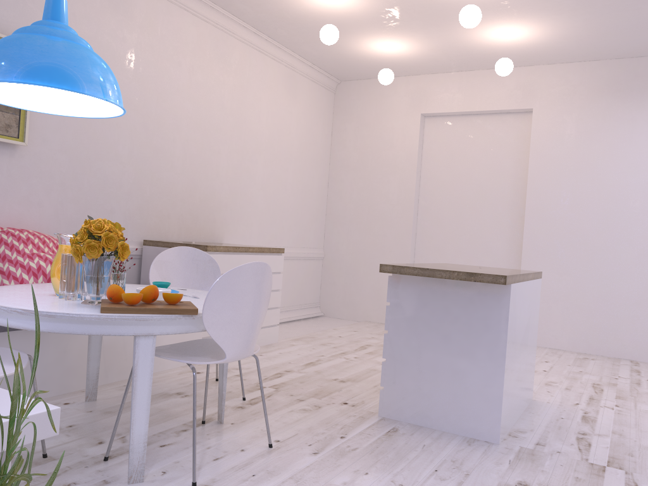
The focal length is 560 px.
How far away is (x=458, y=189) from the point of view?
6393mm

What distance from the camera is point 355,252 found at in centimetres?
685

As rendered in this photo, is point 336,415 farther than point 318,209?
No

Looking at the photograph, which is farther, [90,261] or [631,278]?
[631,278]

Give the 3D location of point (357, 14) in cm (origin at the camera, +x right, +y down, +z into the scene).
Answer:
(30, -200, 492)

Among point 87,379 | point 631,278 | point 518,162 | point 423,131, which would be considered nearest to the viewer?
point 87,379

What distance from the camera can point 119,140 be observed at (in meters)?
4.20

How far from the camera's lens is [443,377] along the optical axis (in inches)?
115

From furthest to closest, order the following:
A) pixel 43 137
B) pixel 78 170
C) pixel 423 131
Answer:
pixel 423 131 > pixel 78 170 > pixel 43 137

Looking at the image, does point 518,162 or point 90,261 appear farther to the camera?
point 518,162

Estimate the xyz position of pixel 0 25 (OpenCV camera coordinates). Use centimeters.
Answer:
(-195, -131, 338)

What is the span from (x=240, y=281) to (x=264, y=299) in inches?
7.8

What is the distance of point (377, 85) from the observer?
677 cm

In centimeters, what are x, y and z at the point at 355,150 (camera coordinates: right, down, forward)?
(39, -113, 688)

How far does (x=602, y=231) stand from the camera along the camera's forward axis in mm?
5544

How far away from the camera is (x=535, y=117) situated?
588 cm

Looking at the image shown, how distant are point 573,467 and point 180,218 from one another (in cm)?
351

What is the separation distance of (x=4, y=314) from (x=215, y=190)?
10.6 ft

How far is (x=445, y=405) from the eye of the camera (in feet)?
9.56

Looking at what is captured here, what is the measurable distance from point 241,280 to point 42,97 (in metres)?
1.20

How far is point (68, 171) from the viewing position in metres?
3.85

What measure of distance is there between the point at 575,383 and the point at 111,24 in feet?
14.2

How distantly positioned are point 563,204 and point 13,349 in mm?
5162
